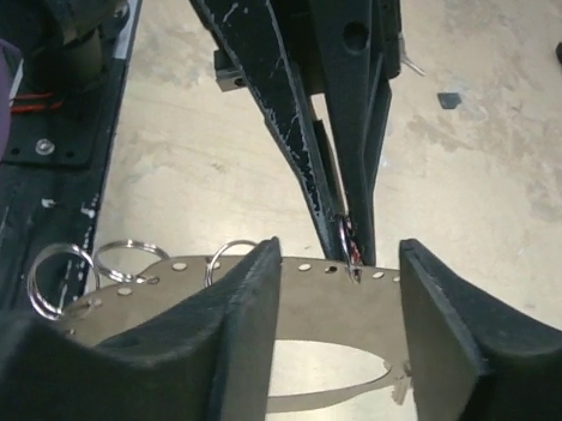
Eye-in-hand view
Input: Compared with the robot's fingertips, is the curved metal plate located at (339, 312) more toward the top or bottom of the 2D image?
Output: Bottom.
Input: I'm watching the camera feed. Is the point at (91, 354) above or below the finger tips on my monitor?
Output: Below.
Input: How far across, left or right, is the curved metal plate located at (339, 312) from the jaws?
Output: 0.1 cm left.
